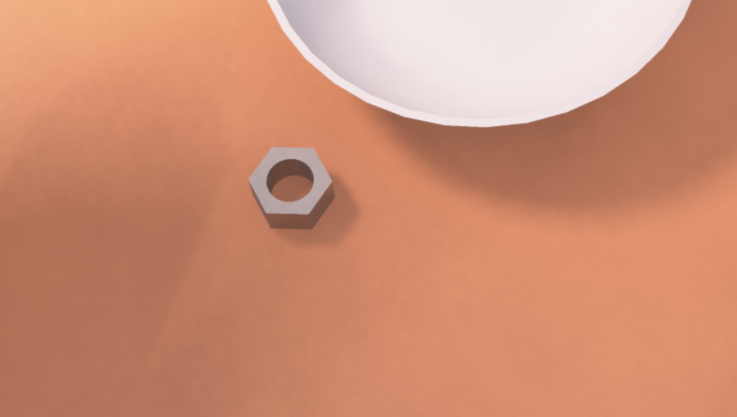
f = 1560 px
Measured from the camera, the nut seen at column 282, row 168 is 555 mm away.
From the viewpoint of this photo, point column 600, row 58 is 558 mm away.
The estimated depth of point column 415, row 11 from the camera is 583 mm.
From where the picture was taken, point column 574, row 221 is about 549 mm away.
